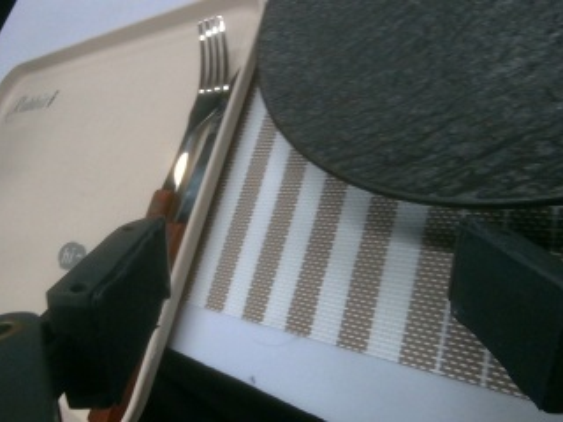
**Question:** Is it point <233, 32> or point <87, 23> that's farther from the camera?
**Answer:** Point <87, 23>

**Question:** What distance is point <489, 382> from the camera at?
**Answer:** 112 millimetres

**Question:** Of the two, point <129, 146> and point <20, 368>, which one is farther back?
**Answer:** Point <129, 146>

